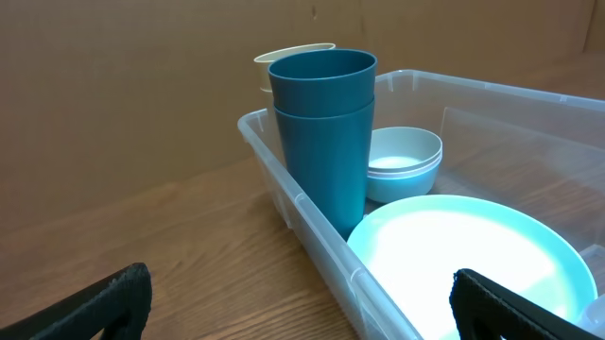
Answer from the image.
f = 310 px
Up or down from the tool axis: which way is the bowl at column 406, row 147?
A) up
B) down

B

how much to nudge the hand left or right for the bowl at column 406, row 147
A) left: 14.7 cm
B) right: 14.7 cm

B

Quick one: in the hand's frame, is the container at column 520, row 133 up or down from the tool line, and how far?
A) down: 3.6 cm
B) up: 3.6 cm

A

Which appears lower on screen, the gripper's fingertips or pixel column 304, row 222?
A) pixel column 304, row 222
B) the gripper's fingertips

B

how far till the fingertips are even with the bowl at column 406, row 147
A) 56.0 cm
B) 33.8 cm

B

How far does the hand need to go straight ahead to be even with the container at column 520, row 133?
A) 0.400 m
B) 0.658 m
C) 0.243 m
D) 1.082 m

C

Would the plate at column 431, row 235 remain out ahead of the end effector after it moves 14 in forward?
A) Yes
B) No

B

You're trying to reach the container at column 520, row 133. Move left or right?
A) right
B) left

A

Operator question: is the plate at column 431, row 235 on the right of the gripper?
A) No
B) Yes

B

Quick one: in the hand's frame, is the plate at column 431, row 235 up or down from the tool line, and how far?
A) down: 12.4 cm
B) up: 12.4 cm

A

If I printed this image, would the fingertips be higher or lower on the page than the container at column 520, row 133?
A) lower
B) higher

A

